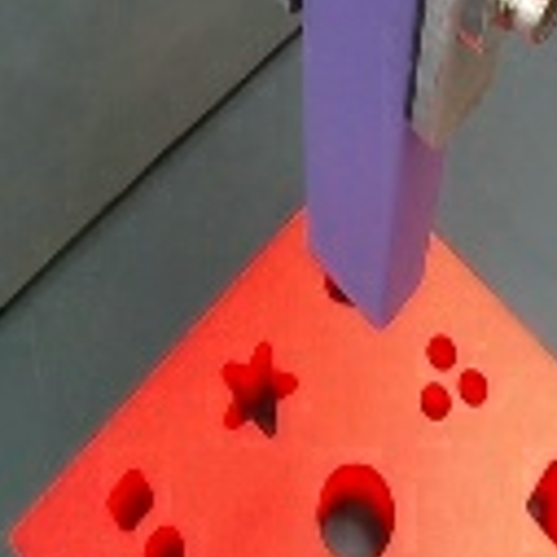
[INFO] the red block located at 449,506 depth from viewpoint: 32 cm
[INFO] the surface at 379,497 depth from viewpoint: 35 cm
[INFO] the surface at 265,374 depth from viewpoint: 37 cm
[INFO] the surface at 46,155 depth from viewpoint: 42 cm
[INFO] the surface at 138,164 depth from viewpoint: 45 cm
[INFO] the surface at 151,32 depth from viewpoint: 44 cm
